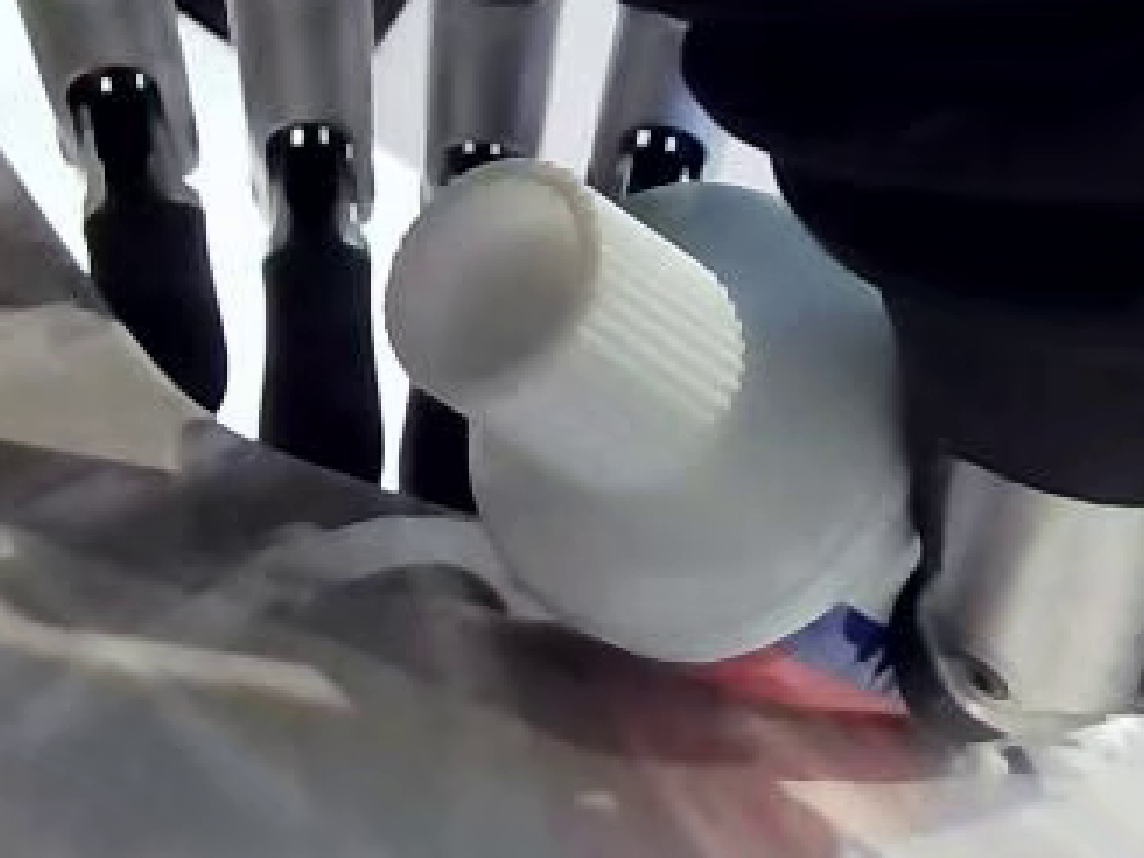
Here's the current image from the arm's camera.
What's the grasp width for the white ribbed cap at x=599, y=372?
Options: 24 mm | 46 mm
24 mm

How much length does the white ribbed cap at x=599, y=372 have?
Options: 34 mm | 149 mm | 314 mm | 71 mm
34 mm

